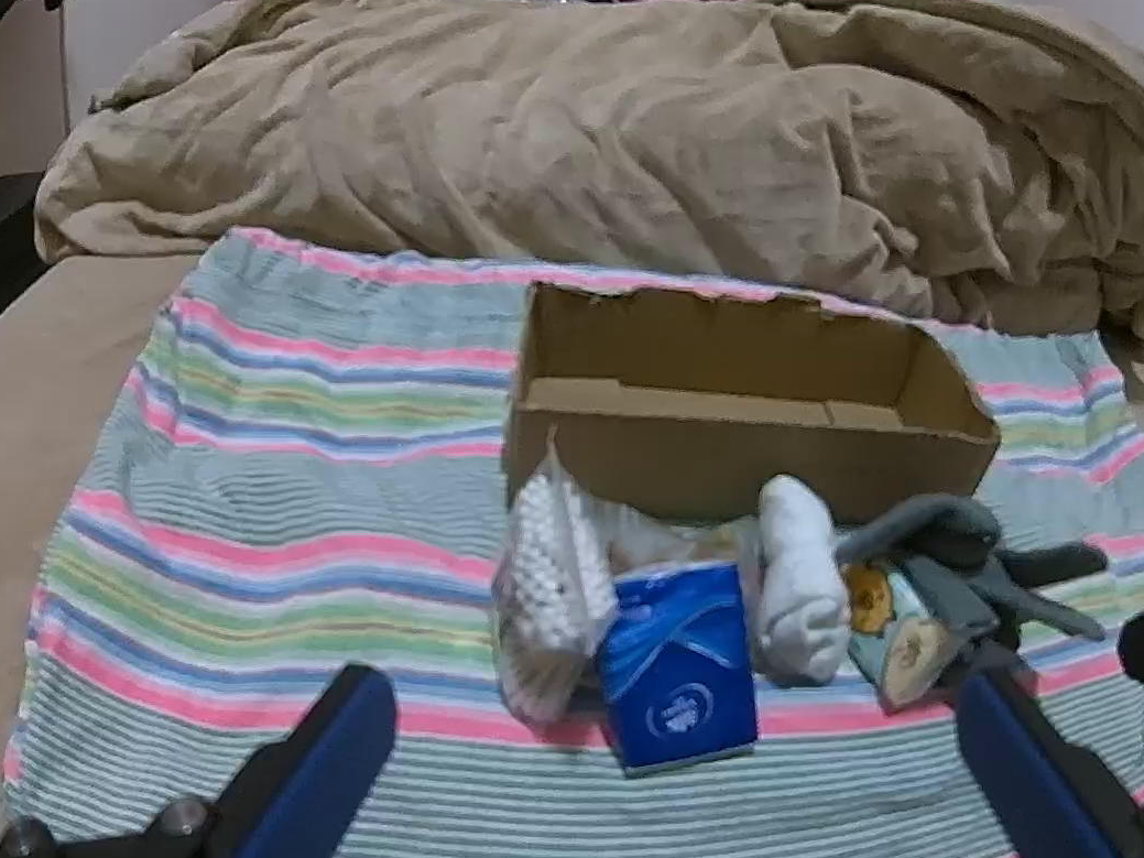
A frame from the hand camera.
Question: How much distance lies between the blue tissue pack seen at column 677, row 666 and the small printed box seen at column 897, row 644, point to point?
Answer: 10.3 centimeters

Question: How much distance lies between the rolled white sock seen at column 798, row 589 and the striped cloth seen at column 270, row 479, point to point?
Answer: 26.6 centimeters

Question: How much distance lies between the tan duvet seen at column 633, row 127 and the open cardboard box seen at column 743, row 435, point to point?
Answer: 33.9 centimeters

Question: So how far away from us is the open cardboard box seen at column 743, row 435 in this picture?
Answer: 30.8 centimeters

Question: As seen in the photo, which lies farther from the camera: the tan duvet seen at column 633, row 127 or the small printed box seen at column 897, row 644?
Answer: the tan duvet

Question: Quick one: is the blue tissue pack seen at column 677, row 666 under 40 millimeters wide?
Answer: nope

